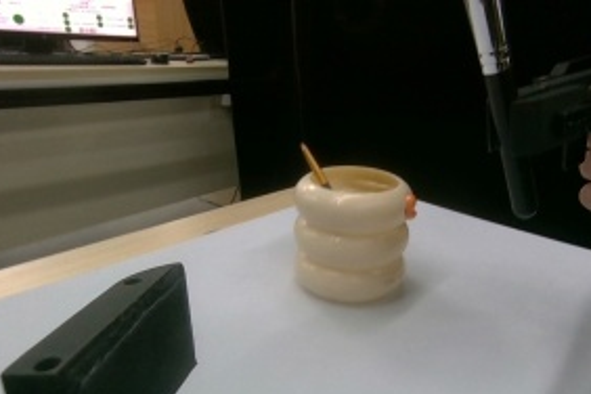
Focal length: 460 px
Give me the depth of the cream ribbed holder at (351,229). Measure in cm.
Looks like 36.0 cm.

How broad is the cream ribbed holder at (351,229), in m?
Something like 0.094 m.

